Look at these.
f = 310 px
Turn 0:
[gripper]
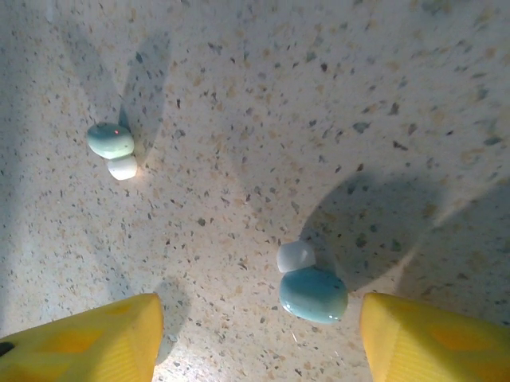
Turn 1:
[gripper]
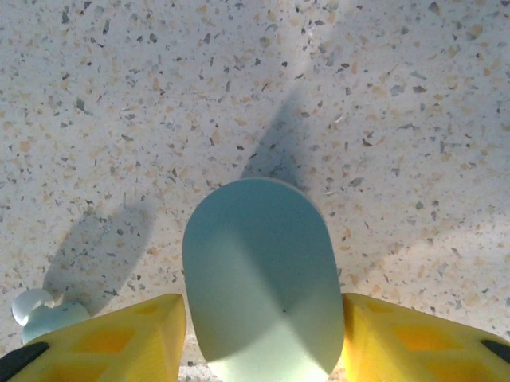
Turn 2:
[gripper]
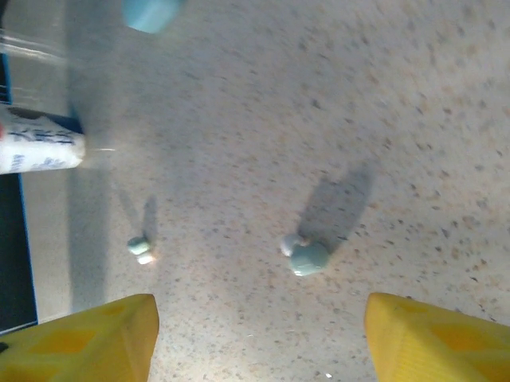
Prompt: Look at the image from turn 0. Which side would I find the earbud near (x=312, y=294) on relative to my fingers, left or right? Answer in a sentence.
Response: The lateral correction needed for the earbud near (x=312, y=294) is to the right.

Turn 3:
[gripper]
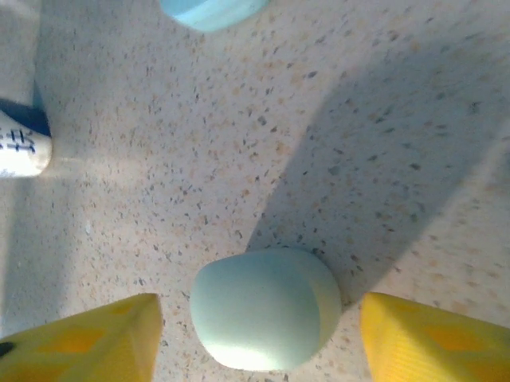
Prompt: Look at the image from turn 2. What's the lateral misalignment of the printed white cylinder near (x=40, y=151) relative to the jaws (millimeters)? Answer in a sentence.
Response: For the fingers to line up with the printed white cylinder near (x=40, y=151), the hand should shift 239 mm to the left.

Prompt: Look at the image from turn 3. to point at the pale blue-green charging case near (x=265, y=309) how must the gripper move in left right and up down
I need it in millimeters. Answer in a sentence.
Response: Depth aside, aligning with the pale blue-green charging case near (x=265, y=309) needs a move of 2 mm to the right and 2 mm down.

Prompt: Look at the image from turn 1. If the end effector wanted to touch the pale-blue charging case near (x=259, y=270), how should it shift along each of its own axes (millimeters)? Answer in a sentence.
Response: The gripper-frame move from the fingertips to the pale-blue charging case near (x=259, y=270) is 1 mm to the left, 27 mm up and 14 mm back.

